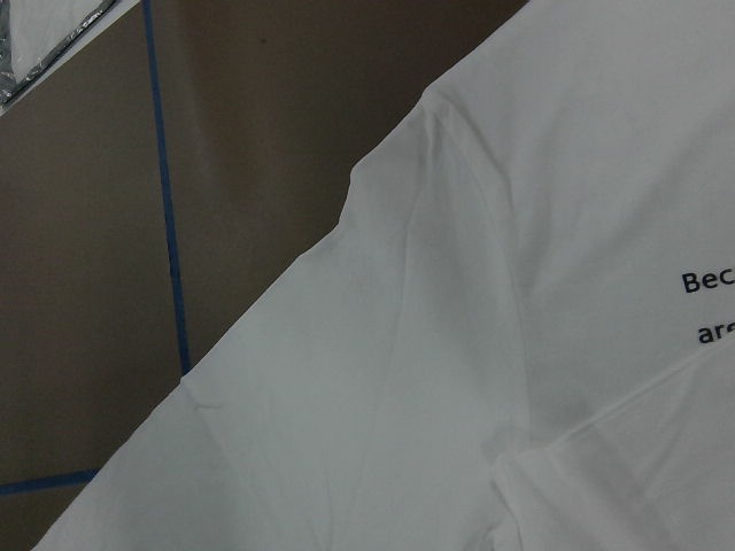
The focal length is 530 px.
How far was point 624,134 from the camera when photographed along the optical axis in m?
0.26

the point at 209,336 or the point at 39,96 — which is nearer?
the point at 209,336

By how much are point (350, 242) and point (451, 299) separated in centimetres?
7.7

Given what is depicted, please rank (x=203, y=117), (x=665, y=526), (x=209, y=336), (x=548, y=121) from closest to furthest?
(x=665, y=526) < (x=548, y=121) < (x=209, y=336) < (x=203, y=117)

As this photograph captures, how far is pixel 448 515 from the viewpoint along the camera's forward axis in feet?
0.92

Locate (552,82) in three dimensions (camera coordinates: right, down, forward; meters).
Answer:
(0.097, -0.101, 0.279)

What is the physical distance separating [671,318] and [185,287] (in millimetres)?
327

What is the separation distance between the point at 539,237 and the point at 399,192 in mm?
89

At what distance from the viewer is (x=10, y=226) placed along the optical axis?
56.1 centimetres

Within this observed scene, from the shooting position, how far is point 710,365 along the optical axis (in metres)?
0.23

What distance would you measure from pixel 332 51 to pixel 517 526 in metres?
0.31

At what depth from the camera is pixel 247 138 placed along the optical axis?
0.39 meters

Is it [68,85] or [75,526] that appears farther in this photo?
[68,85]

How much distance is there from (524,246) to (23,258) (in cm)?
50.7

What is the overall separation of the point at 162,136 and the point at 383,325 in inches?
10.49

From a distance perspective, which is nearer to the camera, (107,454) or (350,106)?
(350,106)

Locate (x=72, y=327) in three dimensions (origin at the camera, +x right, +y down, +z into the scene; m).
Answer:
(-0.269, 0.049, 0.482)

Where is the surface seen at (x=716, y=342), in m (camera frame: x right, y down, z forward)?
(0.151, 0.030, 0.230)

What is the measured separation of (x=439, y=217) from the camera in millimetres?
303

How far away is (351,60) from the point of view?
35.0cm

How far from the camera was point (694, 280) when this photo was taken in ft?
0.78

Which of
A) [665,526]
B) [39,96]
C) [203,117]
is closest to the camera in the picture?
[665,526]

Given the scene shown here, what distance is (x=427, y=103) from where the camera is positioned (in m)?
0.32
